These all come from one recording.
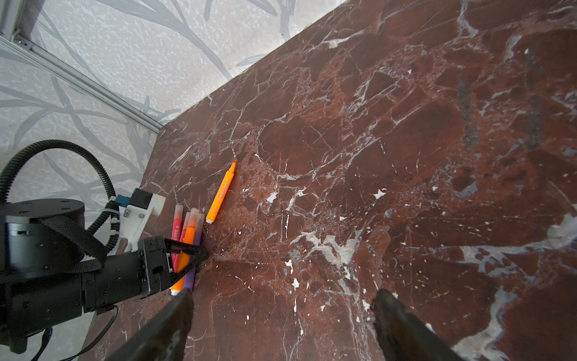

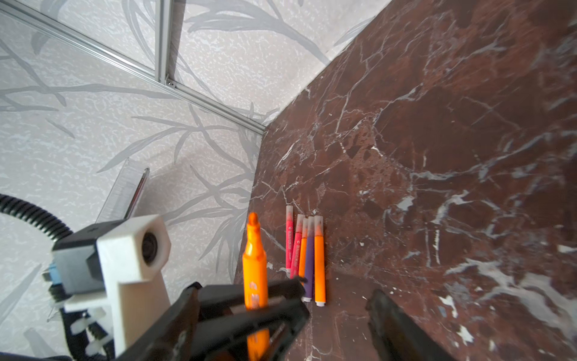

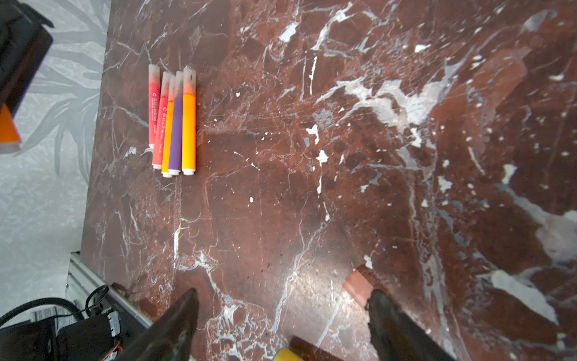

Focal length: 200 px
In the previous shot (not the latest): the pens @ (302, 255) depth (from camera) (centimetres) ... 36.8
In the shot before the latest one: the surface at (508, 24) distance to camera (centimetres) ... 21.1
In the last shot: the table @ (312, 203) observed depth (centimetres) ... 17.1
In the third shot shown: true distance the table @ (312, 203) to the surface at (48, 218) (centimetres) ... 66.0
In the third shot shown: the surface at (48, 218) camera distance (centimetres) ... 48.2
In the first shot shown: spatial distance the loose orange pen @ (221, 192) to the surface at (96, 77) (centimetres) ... 61.0
